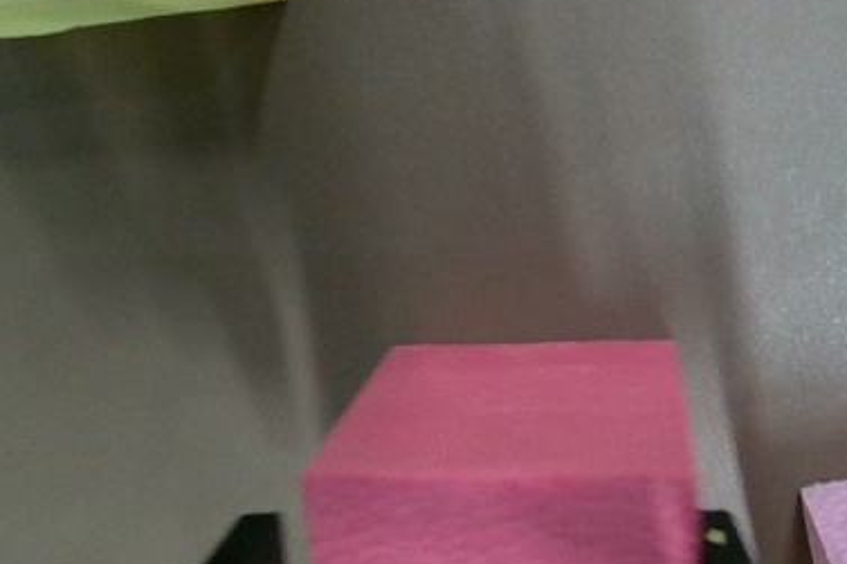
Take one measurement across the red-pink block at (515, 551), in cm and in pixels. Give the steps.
Real size ≈ 5.7 cm
Edge pixels: (314, 556), (698, 547)
Apparent size = √((698 − 314)² + (556 − 547)²) = 384 px
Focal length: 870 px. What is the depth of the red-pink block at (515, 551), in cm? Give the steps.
Distance = focal length × real size / apparent size = 870 × 5.7 / 384 = 12.9 cm
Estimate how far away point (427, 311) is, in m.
0.184
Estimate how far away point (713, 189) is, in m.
0.175
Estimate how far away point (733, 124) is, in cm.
17.2
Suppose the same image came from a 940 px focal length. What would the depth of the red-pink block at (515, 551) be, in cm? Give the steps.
Distance = focal length × real size / apparent size = 940 × 5.7 / 384 = 14.0 cm
